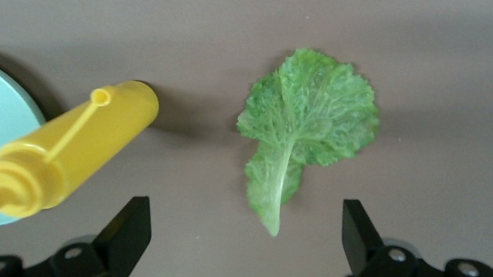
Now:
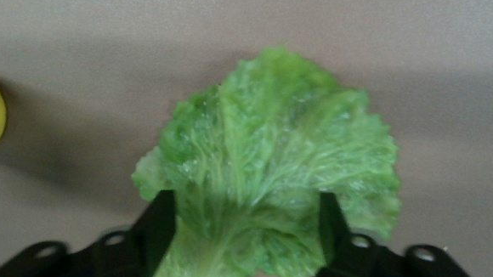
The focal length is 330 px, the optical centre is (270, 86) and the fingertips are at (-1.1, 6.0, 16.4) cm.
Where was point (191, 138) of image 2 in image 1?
[262, 102]
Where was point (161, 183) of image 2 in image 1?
[250, 128]
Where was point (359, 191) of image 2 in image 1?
[357, 117]
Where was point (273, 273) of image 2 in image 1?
[315, 163]
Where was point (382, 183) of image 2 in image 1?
[368, 111]
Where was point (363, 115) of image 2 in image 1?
[351, 76]
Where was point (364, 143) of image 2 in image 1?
[355, 91]
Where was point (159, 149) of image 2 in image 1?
[246, 111]
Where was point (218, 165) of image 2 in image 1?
[278, 113]
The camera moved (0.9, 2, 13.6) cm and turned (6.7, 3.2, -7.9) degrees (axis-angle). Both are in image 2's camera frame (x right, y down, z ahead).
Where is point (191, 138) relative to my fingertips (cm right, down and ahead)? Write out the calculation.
Same point in image 1: (262, 102)
Lens distortion: small
Corrected for the turn = (262, 102) rotated by (-6.7, -3.2, 7.9) degrees = (238, 139)
Disparity in x = 238 − 191 = 47 px
Pixels from centre = 238 − 270 = -32 px
Depth = (focal length × move right − pixels from centre × move ahead) ÷ disparity = (330 × 0.9 − (-32) × 13.6) ÷ 47 = (297 − (-435.2)) ÷ 47 = 732.2 ÷ 47 = 15.6 cm
Right of the camera = (x − centre x) × depth ÷ focal length = (191 − 270) × 15.6 ÷ 330 = -3.7 cm
Down from the camera = (y − centre y) × depth ÷ focal length = (138 − 86) × 15.6 ÷ 330 = 2.5 cm
From the fingertips = (right, down, depth) − fingertips = (-3.7, 2.5, 15.6) − (-1.1, 6.0, 16.4) = (-2.6, -3.5, -0.8) cm
Between the fingers? no
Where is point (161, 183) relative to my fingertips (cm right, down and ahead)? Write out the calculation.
Same point in image 1: (250, 128)
Lens distortion: small
Corrected for the turn = (250, 128) rotated by (-6.7, -3.2, 7.9) degrees = (222, 164)
Disparity in x = 222 − 161 = 61 px
Pixels from centre = 222 − 270 = -48 px
Depth = (focal length × move right − pixels from centre × move ahead) ÷ disparity = (330 × 0.9 − (-48) × 13.6) ÷ 61 = (297 − (-652.8)) ÷ 61 = 949.8 ÷ 61 = 15.6 cm
Right of the camera = (x − centre x) × depth ÷ focal length = (161 − 270) × 15.6 ÷ 330 = -5.2 cm
Down from the camera = (y − centre y) × depth ÷ focal length = (183 − 86) × 15.6 ÷ 330 = 4.6 cm
From the fingertips = (right, down, depth) − fingertips = (-5.2, 4.6, 15.6) − (-1.1, 6.0, 16.4) = (-4.1, -1.4, -0.8) cm
Between the fingers? maybe
